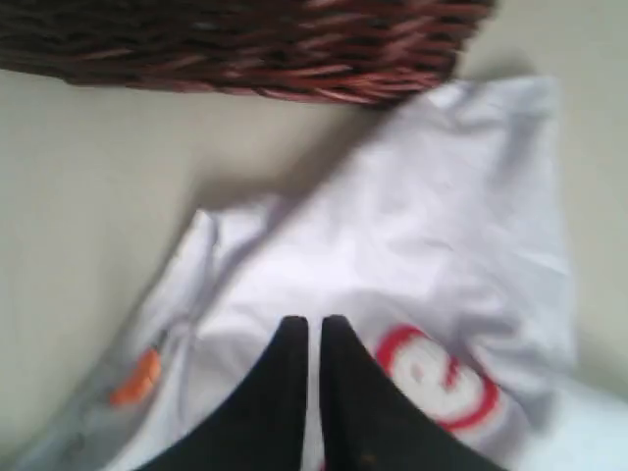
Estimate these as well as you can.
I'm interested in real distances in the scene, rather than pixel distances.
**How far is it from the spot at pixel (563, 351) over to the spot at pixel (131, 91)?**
30.7 centimeters

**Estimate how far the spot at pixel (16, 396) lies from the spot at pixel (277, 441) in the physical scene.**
24.8 centimeters

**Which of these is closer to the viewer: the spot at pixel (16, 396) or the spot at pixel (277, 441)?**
The spot at pixel (277, 441)

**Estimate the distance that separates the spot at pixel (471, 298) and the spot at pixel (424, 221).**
5.4 centimeters

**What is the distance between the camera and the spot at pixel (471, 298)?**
29.0 centimeters

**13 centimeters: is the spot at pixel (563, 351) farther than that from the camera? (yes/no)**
Yes

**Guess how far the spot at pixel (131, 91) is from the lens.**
30.6 centimeters

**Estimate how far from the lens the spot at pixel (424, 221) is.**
29.6 centimeters

